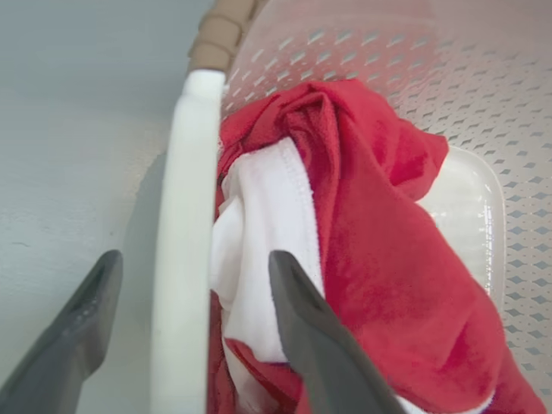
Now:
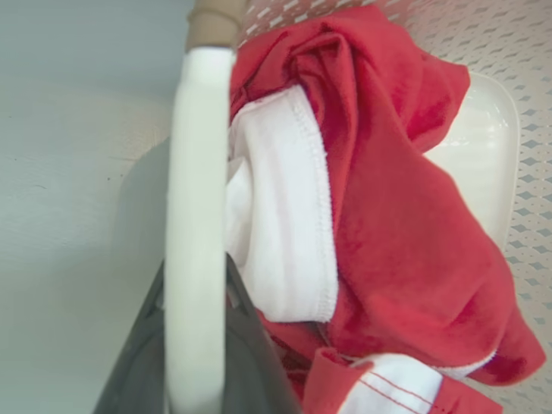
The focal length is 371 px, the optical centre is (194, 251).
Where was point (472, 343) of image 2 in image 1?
moved
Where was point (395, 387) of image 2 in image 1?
out of view
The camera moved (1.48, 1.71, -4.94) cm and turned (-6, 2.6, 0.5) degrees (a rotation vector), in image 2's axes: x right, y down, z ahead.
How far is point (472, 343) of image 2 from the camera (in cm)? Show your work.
Same point in image 1: it moved, so can't triangulate
Depth by eye ≈ 13.7 cm
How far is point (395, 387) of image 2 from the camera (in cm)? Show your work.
Same point in image 1: out of view, so can't triangulate
Depth by eye ≈ 13.3 cm
